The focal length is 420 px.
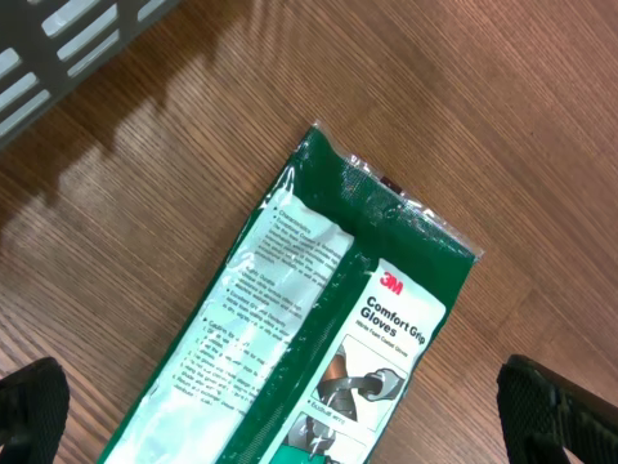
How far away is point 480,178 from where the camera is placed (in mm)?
278

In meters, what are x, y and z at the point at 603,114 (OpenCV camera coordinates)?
(0.212, -0.085, 0.310)

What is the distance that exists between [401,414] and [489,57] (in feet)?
0.777

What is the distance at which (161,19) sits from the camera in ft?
0.715

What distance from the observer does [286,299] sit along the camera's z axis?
0.726ft

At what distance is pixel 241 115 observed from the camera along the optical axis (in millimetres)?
230

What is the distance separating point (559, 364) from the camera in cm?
29.5

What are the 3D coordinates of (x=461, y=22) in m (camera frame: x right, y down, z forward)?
(0.099, -0.136, 0.275)

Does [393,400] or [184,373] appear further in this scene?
[393,400]

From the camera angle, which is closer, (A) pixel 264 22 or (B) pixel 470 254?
(A) pixel 264 22

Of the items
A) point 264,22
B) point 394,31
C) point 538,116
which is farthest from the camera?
point 538,116

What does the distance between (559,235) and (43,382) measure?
314 mm

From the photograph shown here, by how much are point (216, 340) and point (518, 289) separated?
0.201 meters

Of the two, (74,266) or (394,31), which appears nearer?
(74,266)

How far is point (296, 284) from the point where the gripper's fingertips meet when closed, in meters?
0.128

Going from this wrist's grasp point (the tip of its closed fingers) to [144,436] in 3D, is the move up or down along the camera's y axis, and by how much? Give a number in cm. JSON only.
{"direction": "down", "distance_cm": 6.6}

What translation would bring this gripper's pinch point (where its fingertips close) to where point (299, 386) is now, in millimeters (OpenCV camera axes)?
(1, 47, 126)

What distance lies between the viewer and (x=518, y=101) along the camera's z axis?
0.944 feet

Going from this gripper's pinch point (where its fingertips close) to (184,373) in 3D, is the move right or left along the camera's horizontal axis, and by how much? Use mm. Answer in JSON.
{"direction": "left", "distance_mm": 56}

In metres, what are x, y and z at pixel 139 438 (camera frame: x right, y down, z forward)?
(-0.083, 0.101, 0.197)

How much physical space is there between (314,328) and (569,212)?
20.4cm

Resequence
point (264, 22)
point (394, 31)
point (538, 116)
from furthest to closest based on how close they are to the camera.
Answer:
point (538, 116)
point (394, 31)
point (264, 22)

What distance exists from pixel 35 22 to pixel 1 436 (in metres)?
0.104

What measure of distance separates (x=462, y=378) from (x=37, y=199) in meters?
0.267

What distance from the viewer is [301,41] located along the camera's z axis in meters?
0.242

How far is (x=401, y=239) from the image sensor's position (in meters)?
0.251

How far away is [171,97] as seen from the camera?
219 mm
